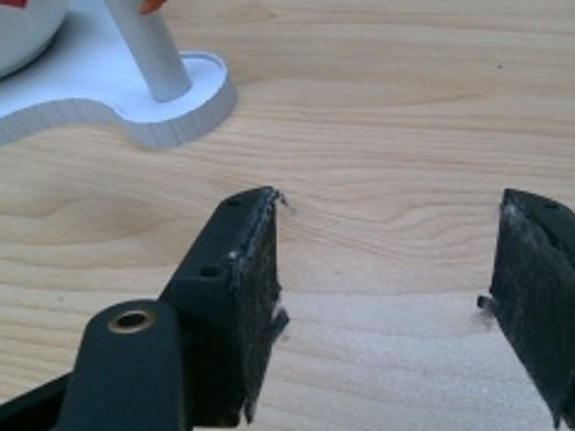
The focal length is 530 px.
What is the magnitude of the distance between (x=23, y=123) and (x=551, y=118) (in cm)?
25.9

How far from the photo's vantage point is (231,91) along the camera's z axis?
0.27 meters

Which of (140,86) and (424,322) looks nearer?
(424,322)

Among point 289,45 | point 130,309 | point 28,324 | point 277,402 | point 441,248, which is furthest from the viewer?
point 289,45

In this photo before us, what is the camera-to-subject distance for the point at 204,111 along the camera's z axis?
25.3cm

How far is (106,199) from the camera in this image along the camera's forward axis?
244mm

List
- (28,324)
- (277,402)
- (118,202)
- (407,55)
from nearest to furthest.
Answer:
(277,402) < (28,324) < (118,202) < (407,55)

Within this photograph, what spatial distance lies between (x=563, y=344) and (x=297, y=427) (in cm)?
10.0

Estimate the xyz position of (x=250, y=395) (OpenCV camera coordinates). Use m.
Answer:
(-0.005, 0.027, 0.082)

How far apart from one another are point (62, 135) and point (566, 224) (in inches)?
10.37

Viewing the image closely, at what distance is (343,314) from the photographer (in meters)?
0.18

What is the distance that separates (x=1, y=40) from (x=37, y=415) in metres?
0.27

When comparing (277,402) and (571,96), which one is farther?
(571,96)

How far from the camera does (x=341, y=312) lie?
0.18m

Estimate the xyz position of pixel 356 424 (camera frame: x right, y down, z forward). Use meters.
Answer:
(0.020, 0.060, 0.152)

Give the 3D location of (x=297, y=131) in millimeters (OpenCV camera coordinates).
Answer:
(5, -39, 245)

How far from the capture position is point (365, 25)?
11.49 inches

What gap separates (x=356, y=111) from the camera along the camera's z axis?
24.5 centimetres

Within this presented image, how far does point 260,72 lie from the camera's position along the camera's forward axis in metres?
0.28

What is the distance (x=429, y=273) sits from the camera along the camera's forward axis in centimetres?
17.9

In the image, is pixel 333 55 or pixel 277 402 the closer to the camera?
pixel 277 402

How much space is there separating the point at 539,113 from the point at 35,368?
0.22 meters

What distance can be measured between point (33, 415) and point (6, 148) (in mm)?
258
